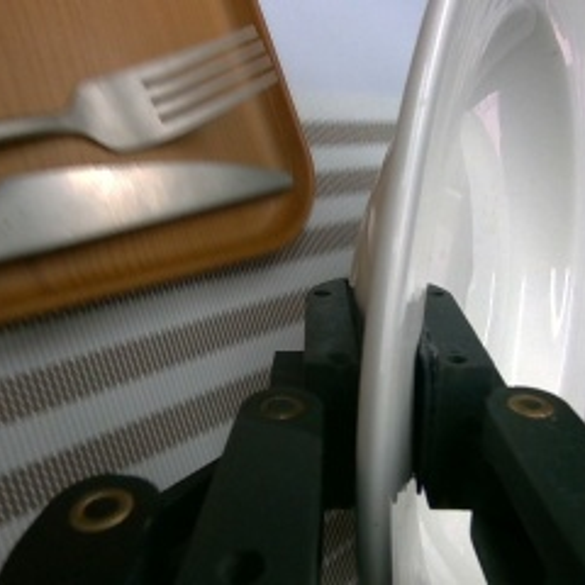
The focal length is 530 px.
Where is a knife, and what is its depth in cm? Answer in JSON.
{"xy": [49, 210], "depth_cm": 14.2}
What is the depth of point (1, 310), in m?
0.125
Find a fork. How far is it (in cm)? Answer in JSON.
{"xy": [145, 103], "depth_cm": 17.0}
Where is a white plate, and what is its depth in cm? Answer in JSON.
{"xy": [486, 225], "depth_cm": 18.1}
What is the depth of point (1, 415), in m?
0.131
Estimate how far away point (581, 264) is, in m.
0.193
